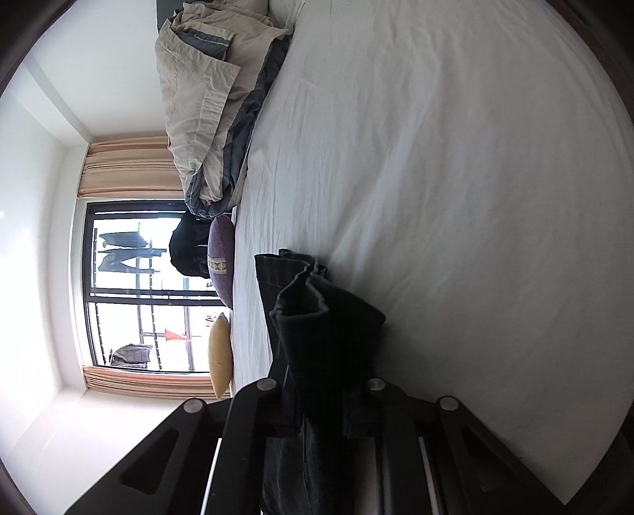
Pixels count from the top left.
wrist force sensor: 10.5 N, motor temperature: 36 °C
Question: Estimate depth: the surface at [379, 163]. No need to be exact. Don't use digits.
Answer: One hundred thirty-seven millimetres.

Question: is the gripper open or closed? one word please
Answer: open

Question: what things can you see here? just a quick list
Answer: a bed, dark clothing, bedding, two cushions, a window

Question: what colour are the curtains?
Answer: the curtains are a tan or beige colour.

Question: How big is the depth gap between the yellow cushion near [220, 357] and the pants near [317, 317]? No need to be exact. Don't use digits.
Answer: One thousand sixty-eight millimetres.

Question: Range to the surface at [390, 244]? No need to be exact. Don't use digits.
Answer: One hundred twenty-nine millimetres.

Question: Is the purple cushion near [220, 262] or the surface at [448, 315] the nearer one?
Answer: The surface at [448, 315].

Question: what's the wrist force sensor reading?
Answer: the wrist force sensor reads 10.5 N.

